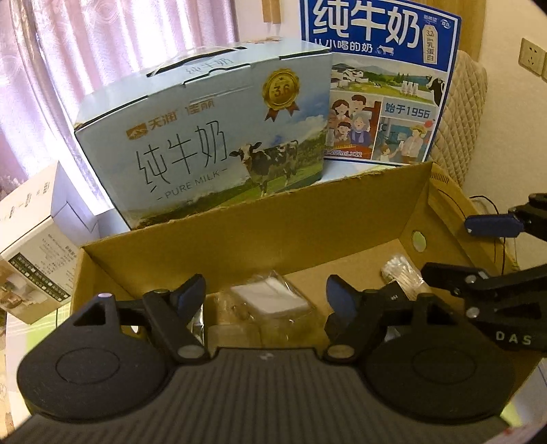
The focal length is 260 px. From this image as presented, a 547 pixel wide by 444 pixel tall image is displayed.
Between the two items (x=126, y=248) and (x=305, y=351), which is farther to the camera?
(x=126, y=248)

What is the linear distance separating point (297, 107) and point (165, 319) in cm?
25.1

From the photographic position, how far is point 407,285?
227 millimetres

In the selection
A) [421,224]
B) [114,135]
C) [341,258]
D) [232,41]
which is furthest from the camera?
[232,41]

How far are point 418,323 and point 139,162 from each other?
233 millimetres

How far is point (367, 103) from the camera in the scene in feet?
1.047

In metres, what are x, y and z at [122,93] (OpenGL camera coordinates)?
(-0.131, 0.112, -0.185)

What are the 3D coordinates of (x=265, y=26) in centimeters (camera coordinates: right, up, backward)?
(-0.3, 59.3, -63.2)

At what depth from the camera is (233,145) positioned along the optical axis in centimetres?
25.3

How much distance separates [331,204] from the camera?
8.22 inches

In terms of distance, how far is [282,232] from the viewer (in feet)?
0.720

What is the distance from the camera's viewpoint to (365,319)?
0.076 meters

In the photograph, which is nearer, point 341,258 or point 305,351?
point 305,351

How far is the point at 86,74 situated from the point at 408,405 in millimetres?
1228

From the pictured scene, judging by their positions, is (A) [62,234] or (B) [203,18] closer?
(A) [62,234]

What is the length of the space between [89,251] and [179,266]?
3.25 inches

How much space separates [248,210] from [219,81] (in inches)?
4.62

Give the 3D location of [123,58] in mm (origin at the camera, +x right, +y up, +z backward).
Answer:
(-601, 666, -793)

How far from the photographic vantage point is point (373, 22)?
22.8 centimetres

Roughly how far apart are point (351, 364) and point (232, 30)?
1.166 metres

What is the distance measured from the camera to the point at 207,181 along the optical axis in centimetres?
26.6

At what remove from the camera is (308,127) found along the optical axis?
0.290 metres

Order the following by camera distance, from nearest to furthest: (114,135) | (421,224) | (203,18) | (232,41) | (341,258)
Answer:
(114,135), (421,224), (341,258), (203,18), (232,41)
